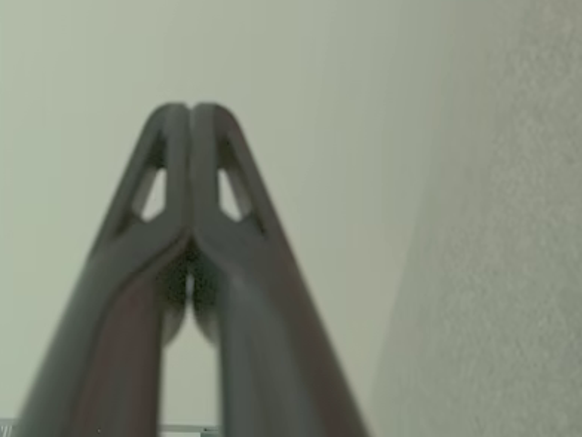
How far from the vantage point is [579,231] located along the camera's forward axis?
0.281m

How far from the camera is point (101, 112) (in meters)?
0.819

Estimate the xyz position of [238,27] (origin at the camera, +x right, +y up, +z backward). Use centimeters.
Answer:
(-5.3, 20.0, -74.7)

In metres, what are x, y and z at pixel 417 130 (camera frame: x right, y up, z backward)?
(0.146, 0.104, -0.862)

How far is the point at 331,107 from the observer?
83.4cm

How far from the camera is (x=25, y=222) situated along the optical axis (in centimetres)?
94.5

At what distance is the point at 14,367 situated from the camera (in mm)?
1169

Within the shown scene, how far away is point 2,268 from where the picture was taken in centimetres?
100.6

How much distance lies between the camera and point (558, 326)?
29.9 centimetres

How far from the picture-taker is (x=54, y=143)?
2.795ft

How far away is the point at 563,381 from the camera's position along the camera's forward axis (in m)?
0.299

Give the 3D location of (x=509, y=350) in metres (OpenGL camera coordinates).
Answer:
(0.094, -0.055, -0.347)

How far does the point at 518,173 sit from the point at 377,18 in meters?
0.456
